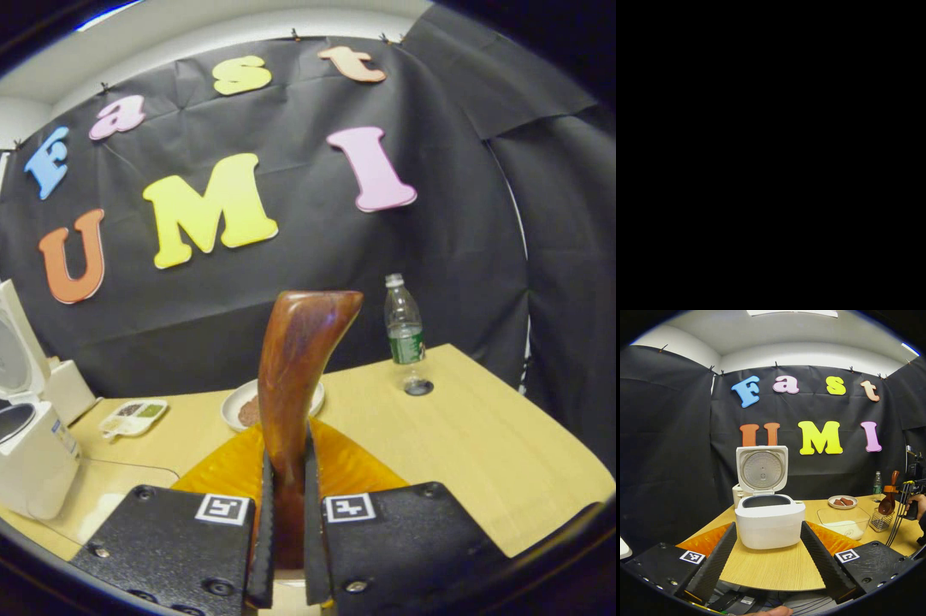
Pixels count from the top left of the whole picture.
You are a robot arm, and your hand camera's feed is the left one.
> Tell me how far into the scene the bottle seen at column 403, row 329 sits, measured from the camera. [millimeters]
~427 mm.
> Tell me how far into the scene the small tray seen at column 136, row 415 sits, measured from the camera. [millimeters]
~490 mm.
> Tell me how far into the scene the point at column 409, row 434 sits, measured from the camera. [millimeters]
~335 mm.
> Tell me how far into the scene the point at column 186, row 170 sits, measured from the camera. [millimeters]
~637 mm.
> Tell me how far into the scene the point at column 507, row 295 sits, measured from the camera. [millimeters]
~653 mm.
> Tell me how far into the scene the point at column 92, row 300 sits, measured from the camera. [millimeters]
~642 mm.
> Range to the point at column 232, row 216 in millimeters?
~653 mm.
